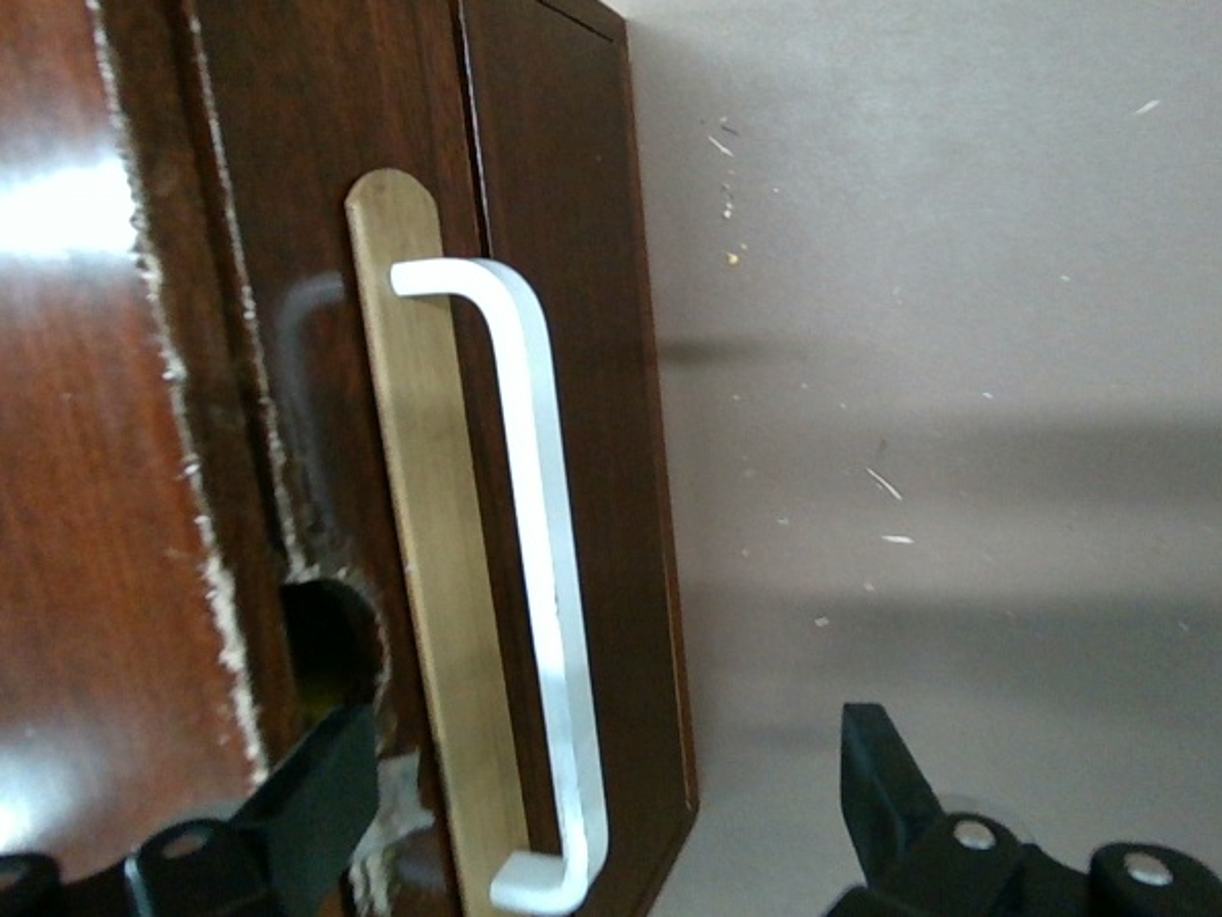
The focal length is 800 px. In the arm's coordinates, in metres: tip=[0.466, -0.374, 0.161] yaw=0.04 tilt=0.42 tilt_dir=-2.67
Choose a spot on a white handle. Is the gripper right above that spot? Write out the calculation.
White handle: at (533, 885)
Where the gripper would land: (793, 485)
Offset right in the picture: about -0.028 m
Offset up in the picture: about -0.058 m
Picture right, in the arm's axes = (cos(yaw), sin(yaw)) = (cos(0.04), sin(0.04)) = (0.999, 0.040)
Picture up, in the arm's axes = (-sin(yaw), cos(yaw)) = (-0.040, 0.999)
Move = offset right * picture right + offset up * picture up = -0.028 * (0.999, 0.040) + (-0.058) * (-0.040, 0.999) = (-0.026, -0.059) m
New position = tip + move = (0.466, -0.374) + (-0.026, -0.059) = (0.440, -0.433) m
Distance to move = sqrt((-0.026)^2 + (-0.059)^2) = 0.064 m
Lined up (within 0.02 m)? 0.064 >= 0.02, so no
